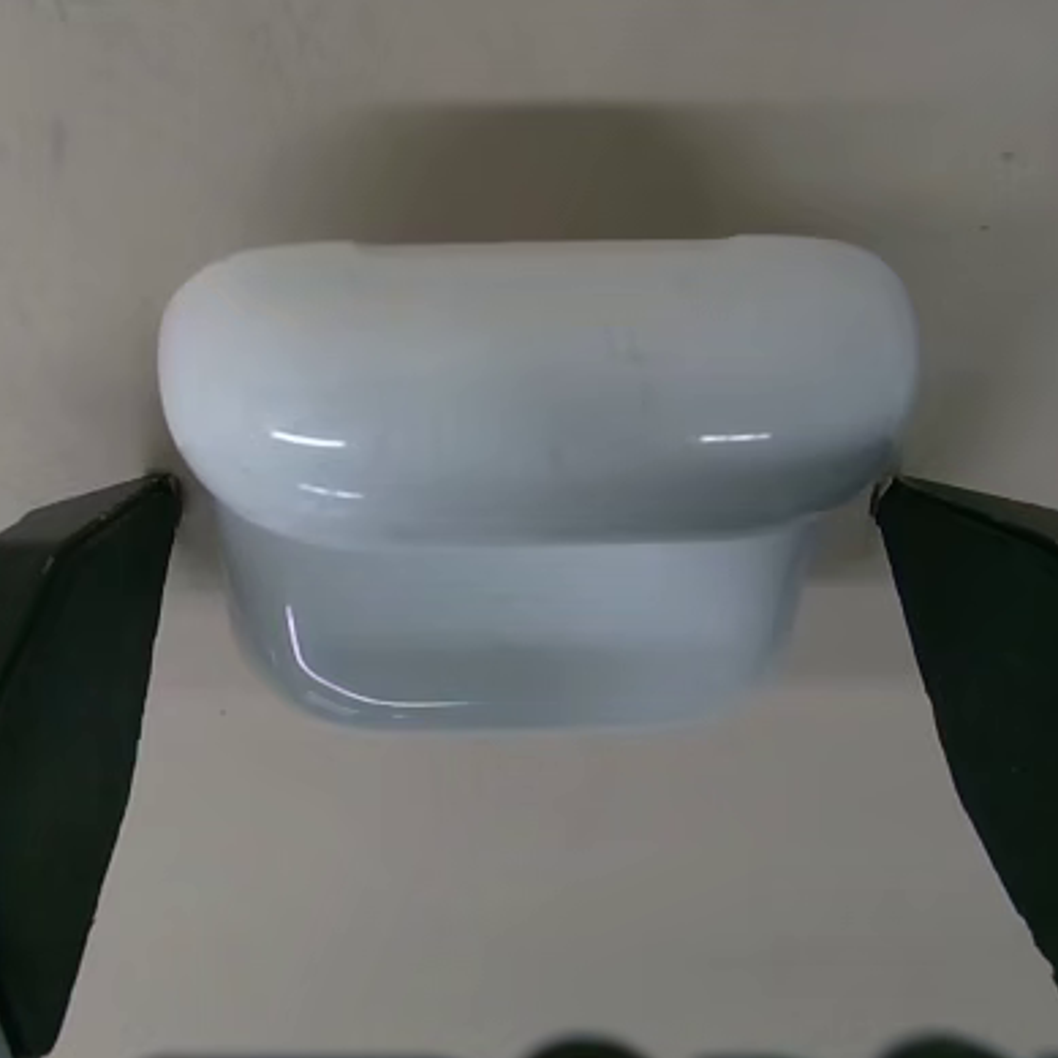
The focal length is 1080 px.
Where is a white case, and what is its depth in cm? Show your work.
Position in the image: (534, 471)
Edges: (206, 488), (881, 479)
Size in the image = sqrt((881 - 206)^2 + (488 - 479)^2) = 675 px
Physical size ≈ 5.0 cm
Depth = focal length * physical size / size in the image = 1080 * 5.0 / 675 = 8.0 cm
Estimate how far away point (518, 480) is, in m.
0.074
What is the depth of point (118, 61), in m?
0.087
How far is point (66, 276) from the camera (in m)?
0.096
